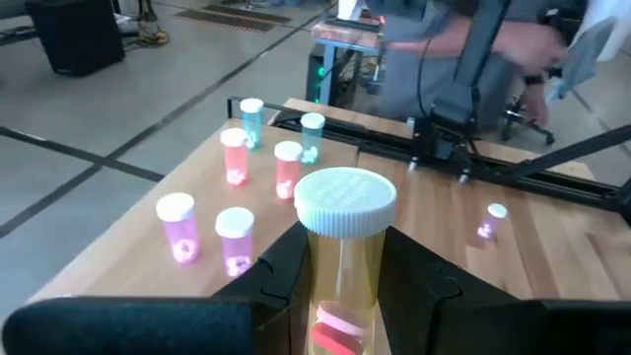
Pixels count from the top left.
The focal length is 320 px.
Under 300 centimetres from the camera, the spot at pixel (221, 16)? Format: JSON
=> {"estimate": false}
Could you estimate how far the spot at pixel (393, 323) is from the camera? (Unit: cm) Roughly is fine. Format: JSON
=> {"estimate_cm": 8}
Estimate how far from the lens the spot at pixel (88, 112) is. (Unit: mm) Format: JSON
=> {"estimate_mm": 2321}
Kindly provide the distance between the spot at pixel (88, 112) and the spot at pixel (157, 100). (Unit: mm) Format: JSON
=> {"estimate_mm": 488}
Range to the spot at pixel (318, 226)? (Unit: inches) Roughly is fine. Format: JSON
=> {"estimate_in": 3}
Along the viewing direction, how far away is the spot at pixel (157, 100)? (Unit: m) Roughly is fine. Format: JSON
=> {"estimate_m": 2.58}
